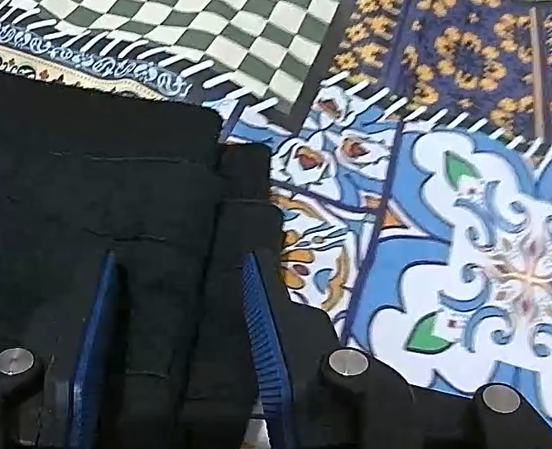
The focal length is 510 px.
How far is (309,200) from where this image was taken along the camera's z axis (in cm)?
18.8

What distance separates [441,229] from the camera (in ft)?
0.622

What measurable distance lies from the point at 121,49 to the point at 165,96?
3.5cm

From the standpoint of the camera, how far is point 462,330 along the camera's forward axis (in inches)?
6.62

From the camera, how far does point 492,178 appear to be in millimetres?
205

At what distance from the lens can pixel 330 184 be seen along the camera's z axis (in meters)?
0.195

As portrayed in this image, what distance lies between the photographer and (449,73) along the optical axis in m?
0.244

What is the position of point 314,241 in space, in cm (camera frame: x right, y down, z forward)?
(1.3, 0.6, 17.5)

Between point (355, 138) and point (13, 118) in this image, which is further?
point (355, 138)

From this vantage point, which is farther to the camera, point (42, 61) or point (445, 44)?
point (445, 44)

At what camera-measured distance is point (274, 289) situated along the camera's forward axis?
10.2 cm

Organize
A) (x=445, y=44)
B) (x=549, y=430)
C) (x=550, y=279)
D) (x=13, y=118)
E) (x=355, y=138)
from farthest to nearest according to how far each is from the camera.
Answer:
(x=445, y=44)
(x=355, y=138)
(x=550, y=279)
(x=13, y=118)
(x=549, y=430)

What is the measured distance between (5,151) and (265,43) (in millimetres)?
127

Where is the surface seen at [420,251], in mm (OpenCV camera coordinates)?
(53, 11, 182)

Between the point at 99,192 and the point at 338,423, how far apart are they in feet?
0.316

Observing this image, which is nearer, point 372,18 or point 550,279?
point 550,279

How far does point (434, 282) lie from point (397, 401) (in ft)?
0.353

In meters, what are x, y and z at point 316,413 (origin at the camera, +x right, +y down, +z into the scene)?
(0.007, 0.029, 0.076)

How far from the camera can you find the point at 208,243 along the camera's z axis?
5.32 inches

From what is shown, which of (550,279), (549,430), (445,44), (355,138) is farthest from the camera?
(445,44)

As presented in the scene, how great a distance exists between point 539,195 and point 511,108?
0.056 m

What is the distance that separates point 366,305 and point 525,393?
0.068m

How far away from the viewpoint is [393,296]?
170mm
